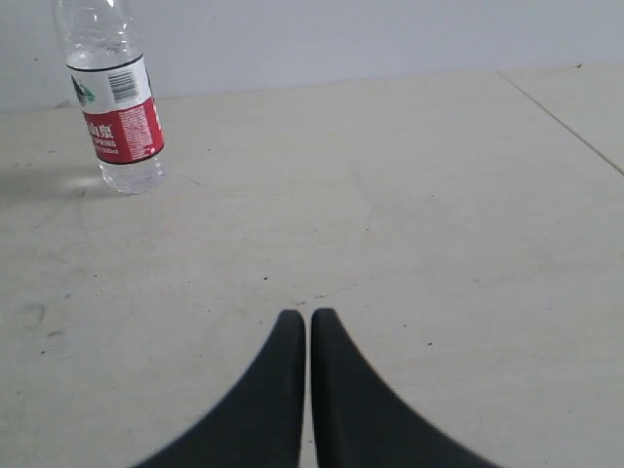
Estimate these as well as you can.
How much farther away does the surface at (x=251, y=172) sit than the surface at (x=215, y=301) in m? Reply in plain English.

0.139 m.

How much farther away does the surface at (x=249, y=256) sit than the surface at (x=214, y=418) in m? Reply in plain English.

0.318 m.

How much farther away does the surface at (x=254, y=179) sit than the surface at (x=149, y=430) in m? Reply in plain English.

0.204 m.

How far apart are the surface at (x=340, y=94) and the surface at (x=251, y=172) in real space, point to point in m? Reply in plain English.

Best guess: 0.209 m.

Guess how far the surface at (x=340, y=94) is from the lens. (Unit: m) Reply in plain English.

About 0.636 m.

